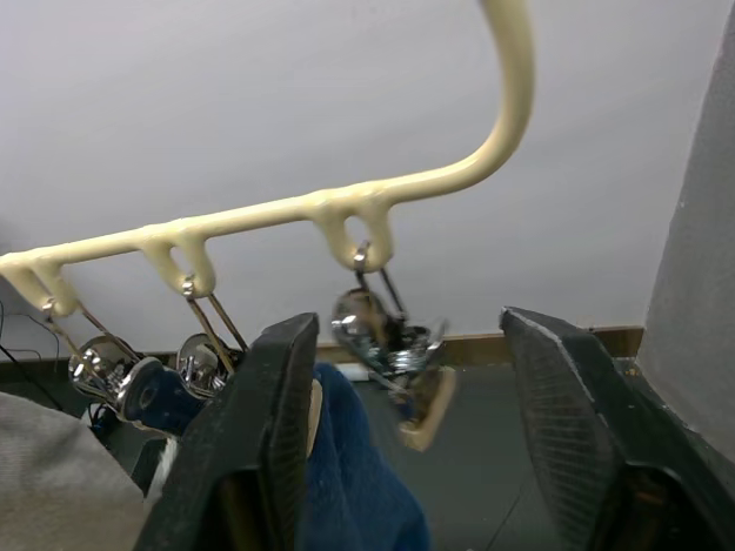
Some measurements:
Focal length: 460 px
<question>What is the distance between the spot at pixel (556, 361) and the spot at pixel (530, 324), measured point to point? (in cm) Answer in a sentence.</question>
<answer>It's about 1.4 cm.</answer>
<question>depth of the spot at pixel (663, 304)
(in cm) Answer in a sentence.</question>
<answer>That's 91.9 cm.</answer>
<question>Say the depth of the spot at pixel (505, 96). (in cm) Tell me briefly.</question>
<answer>Looks like 9.0 cm.</answer>
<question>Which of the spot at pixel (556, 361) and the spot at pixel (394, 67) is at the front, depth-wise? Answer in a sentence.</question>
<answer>It's the spot at pixel (556, 361).</answer>
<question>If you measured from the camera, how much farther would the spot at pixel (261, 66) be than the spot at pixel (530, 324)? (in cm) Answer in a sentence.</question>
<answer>The spot at pixel (261, 66) is 64.5 cm farther back.</answer>
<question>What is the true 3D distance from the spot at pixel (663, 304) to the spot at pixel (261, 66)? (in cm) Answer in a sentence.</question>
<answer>My estimate is 88.7 cm.</answer>
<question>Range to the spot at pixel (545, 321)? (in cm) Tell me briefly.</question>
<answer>Maybe 9.1 cm.</answer>
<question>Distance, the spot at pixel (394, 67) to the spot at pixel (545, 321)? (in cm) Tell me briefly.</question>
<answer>Close to 71.5 cm.</answer>
